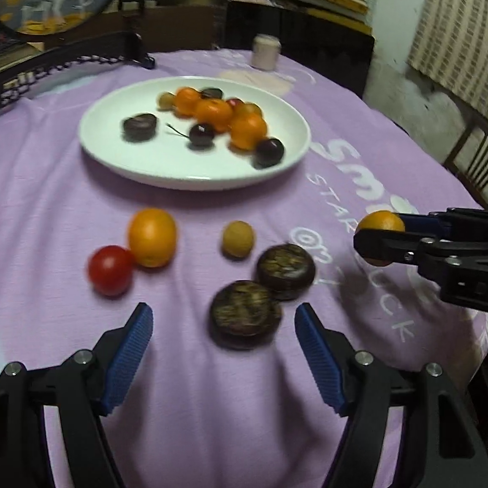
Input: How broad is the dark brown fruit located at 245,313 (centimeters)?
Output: 4.1
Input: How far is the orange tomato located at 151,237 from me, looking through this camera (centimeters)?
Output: 15.7
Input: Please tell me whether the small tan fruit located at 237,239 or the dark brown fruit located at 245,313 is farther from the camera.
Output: small tan fruit
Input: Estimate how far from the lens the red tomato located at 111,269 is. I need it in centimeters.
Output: 14.3
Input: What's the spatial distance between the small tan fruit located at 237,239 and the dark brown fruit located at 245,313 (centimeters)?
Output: 5.5
